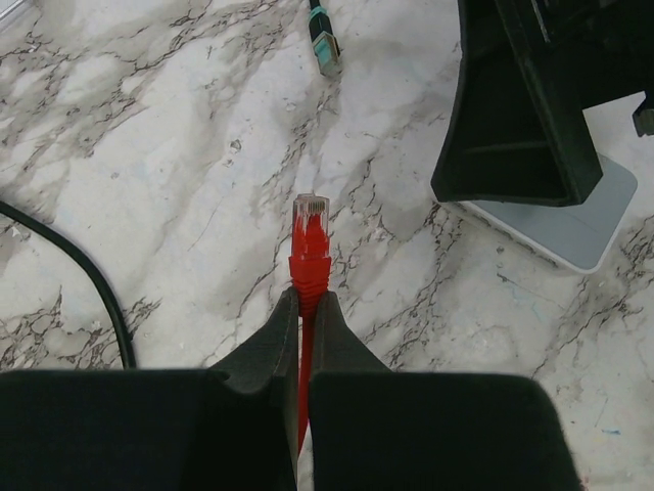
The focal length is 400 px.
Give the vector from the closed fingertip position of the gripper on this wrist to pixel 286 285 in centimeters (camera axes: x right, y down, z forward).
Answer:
(-1.9, 0.2, 8.3)

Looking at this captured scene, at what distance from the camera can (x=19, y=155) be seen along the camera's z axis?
0.792 feet

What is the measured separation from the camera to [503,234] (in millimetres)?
238

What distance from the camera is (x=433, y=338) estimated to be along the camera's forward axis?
0.229m

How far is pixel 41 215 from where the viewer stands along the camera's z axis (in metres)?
0.236

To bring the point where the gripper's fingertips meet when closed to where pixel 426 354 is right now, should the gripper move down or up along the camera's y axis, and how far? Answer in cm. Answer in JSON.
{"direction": "down", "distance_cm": 4.0}

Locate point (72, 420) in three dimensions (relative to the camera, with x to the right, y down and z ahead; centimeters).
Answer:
(-2.1, 1.4, 3.2)

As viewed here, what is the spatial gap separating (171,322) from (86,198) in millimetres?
91

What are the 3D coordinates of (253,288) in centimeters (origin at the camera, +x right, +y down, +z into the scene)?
(-4.4, 2.2, 23.1)

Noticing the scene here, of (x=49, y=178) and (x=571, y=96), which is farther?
(x=49, y=178)

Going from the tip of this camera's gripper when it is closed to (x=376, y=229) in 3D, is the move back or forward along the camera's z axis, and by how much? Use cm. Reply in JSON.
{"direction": "forward", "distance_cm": 8.8}

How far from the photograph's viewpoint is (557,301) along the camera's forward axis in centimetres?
23.3

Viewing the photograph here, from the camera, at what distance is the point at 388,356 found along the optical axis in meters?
0.227

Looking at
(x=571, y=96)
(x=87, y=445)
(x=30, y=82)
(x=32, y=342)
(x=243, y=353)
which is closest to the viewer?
(x=87, y=445)

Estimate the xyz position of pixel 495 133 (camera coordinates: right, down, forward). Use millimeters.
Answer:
(65, -46, 156)

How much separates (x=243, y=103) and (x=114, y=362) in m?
0.170

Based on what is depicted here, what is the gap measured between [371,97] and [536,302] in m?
0.158

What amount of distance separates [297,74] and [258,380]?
22.5 centimetres

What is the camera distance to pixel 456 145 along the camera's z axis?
17.5 centimetres

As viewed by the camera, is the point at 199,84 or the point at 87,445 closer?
the point at 87,445

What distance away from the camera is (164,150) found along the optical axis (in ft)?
0.797

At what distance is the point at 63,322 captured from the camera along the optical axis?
8.94 inches

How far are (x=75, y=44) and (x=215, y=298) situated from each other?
0.187 metres

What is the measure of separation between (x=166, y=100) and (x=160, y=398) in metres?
0.255

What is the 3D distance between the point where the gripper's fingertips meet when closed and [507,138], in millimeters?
97

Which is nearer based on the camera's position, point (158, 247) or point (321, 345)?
point (321, 345)

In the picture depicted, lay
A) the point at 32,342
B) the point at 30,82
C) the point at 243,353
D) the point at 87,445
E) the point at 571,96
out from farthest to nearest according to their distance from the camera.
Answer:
1. the point at 30,82
2. the point at 32,342
3. the point at 571,96
4. the point at 243,353
5. the point at 87,445
